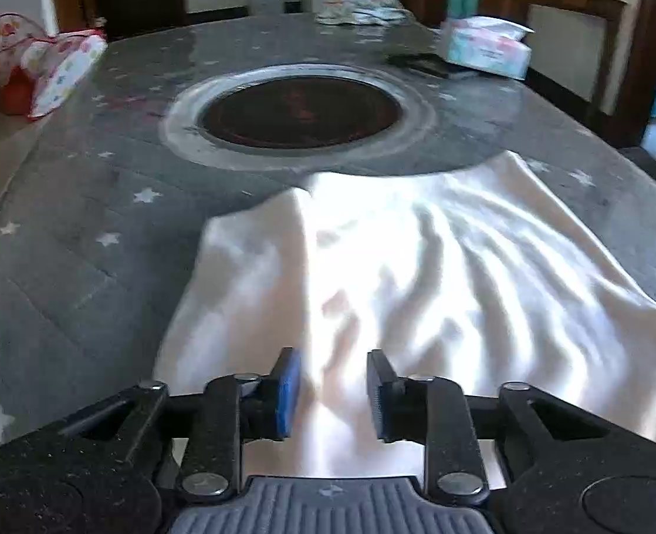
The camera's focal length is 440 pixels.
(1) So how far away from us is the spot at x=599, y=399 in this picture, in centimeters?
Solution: 19.8cm.
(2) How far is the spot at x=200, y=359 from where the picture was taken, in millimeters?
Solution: 216mm.
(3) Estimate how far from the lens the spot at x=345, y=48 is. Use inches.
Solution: 26.4in.
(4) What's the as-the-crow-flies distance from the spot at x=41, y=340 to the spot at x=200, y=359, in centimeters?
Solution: 11.9cm.
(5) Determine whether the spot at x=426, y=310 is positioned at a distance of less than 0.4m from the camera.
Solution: Yes.
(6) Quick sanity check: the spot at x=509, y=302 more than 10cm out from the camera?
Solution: Yes.
